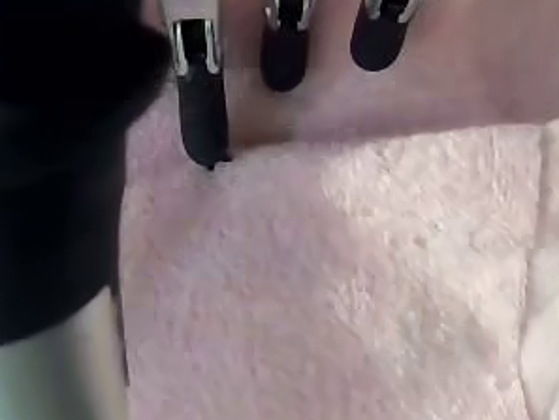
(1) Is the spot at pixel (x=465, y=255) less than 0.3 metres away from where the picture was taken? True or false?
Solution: True.
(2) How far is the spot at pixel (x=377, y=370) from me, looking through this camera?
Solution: 0.165 metres.
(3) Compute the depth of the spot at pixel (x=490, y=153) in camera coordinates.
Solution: 0.184 metres.
